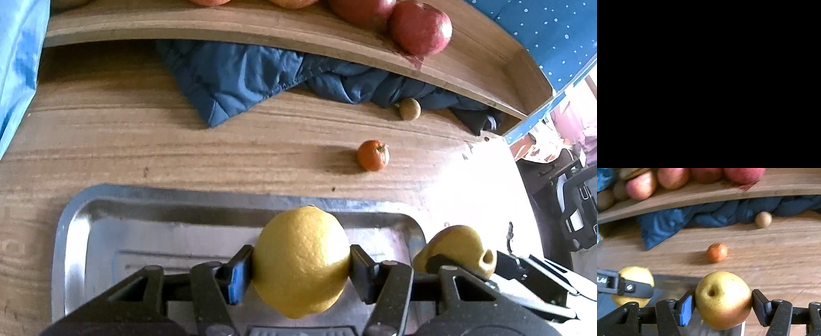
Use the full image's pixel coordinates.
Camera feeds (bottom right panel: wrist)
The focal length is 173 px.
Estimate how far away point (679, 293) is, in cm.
23.7
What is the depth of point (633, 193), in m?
0.30
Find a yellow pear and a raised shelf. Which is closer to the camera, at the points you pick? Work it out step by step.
Yellow pear: at (722, 300), depth ≈ 12.0 cm
Raised shelf: at (803, 184), depth ≈ 24.5 cm
Depths: 12.0 < 24.5
Closer to the camera: yellow pear
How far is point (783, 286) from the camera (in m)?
0.21
